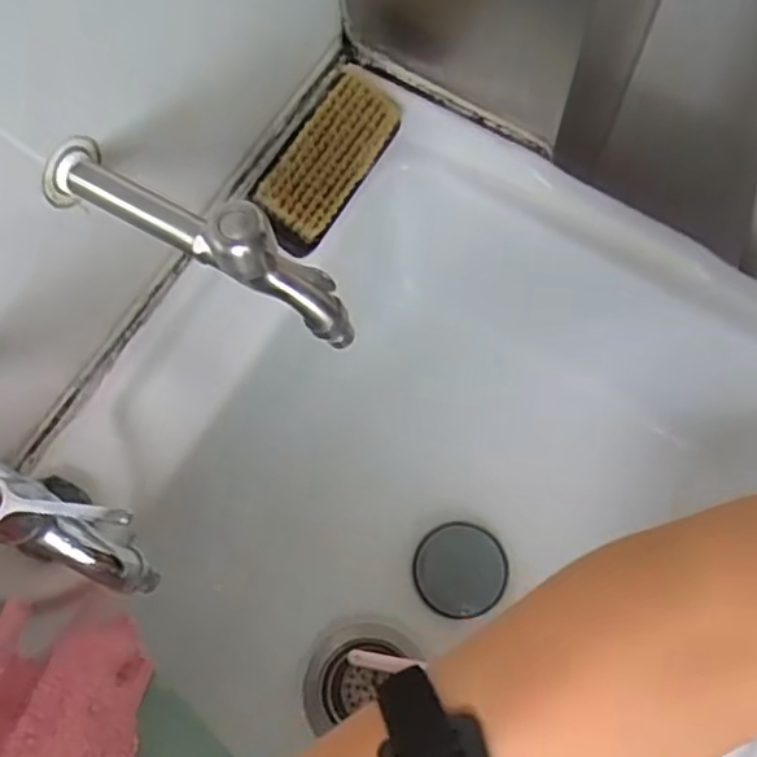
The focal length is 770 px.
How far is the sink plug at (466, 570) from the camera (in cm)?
69.1
